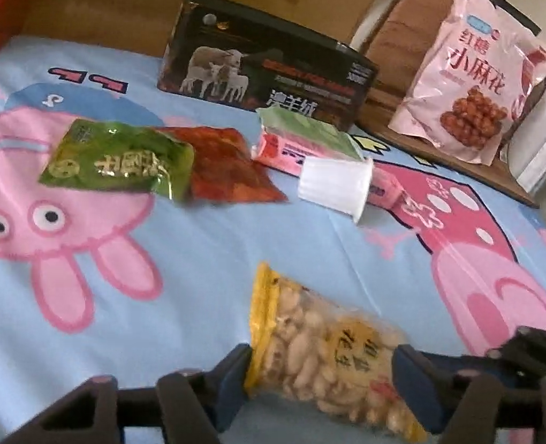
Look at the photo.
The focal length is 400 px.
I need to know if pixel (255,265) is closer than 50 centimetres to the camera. yep
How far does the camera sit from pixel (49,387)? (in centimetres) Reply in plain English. Pixel (49,387) appears at a camera distance of 11.7 centimetres.
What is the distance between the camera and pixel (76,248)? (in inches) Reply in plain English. From where the picture was taken, pixel (76,248) is about 6.6 inches away.
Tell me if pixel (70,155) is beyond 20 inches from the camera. nope
